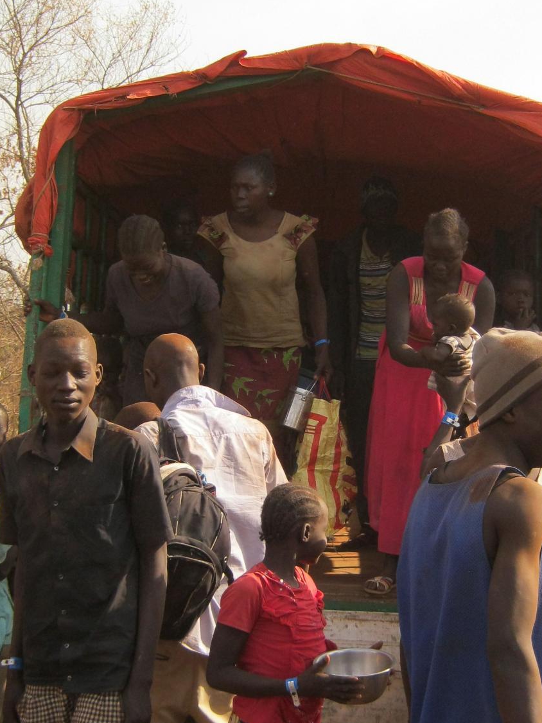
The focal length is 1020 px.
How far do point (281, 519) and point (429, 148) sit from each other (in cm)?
361

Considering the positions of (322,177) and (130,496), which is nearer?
(130,496)

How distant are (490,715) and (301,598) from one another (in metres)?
0.98

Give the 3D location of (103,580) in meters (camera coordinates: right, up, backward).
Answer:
(-0.42, -0.55, -2.57)

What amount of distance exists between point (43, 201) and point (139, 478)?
2517 mm

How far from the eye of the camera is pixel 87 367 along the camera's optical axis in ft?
8.90

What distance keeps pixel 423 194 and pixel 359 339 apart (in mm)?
1450

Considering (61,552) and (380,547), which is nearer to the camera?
(61,552)

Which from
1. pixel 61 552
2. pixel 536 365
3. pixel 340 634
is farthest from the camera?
pixel 340 634

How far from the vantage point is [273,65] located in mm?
4737

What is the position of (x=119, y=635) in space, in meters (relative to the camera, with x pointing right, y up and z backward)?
(-0.38, -0.69, -2.56)

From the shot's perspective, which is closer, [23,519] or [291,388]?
[23,519]

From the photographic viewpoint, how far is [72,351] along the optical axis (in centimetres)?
268

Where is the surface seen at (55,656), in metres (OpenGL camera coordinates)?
(-0.54, -0.74, -2.56)

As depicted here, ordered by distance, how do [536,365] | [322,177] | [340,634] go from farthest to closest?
[322,177] > [340,634] > [536,365]

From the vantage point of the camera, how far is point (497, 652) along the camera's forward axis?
5.75 feet

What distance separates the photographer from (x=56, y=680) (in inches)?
102

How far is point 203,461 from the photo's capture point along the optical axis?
3292 mm

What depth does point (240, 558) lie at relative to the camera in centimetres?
335

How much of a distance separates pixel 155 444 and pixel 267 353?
2.26 metres

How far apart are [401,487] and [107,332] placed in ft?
5.72

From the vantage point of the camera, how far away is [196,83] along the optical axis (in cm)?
481

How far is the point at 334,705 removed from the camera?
157 inches
